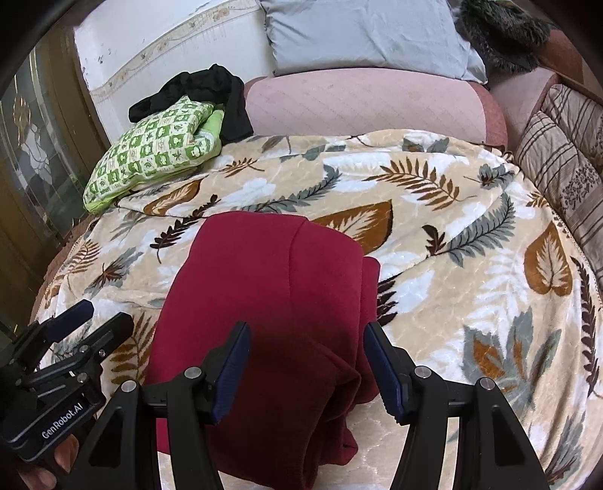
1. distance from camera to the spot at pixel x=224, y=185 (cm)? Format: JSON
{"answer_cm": 43.6}
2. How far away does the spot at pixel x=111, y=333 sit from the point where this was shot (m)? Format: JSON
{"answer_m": 0.107}
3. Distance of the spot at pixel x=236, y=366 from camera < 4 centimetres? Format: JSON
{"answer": false}
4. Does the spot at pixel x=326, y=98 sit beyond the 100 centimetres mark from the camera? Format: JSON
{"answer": false}
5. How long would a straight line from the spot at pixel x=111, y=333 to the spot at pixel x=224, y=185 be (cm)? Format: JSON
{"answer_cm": 39.1}
